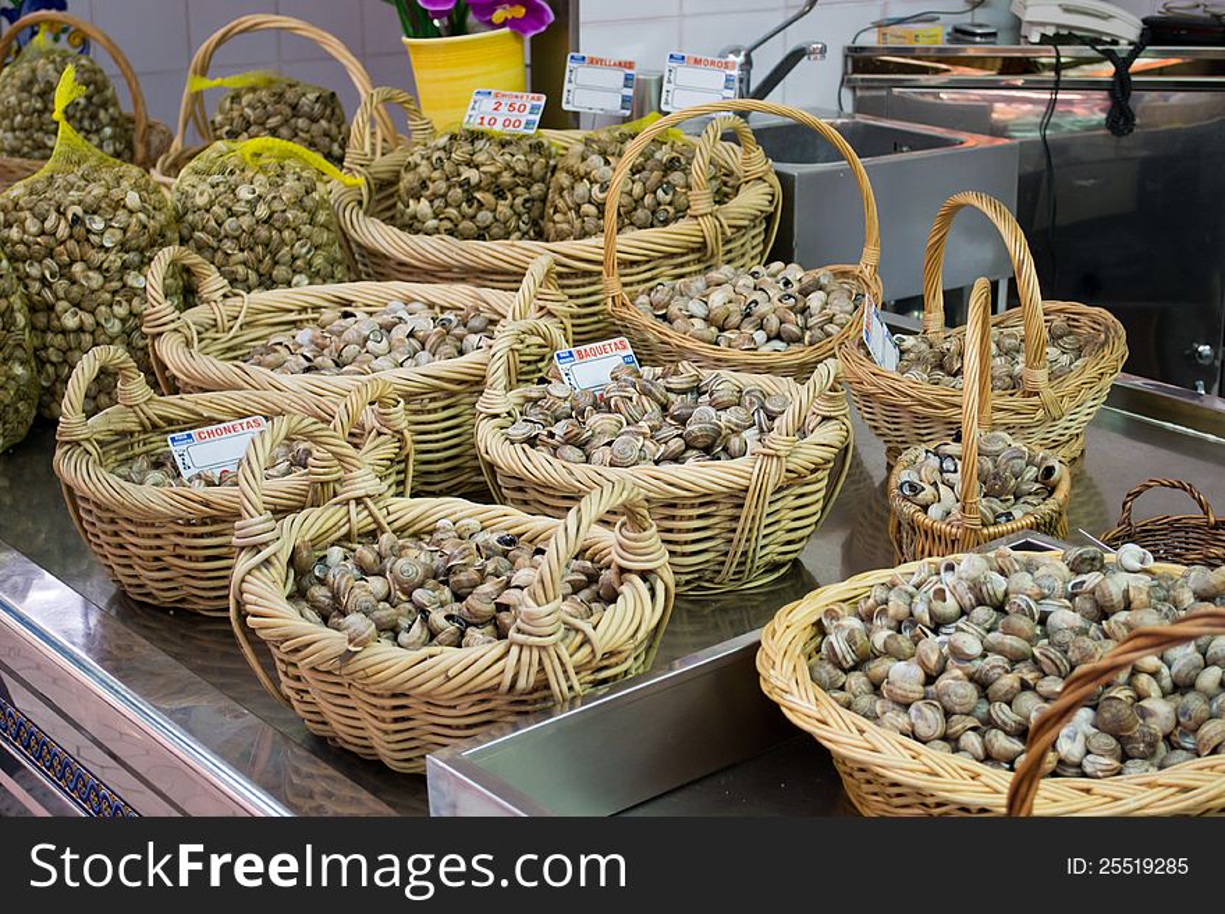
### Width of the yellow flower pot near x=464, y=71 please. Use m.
About 0.138 m.

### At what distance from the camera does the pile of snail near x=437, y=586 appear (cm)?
About 174.2 cm.

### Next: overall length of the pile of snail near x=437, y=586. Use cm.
About 25.1 cm.

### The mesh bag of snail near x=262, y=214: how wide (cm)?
About 19.9 cm.

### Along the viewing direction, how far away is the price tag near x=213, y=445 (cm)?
About 198.6 cm.

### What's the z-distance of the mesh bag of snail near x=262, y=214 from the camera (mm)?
About 2333 mm.

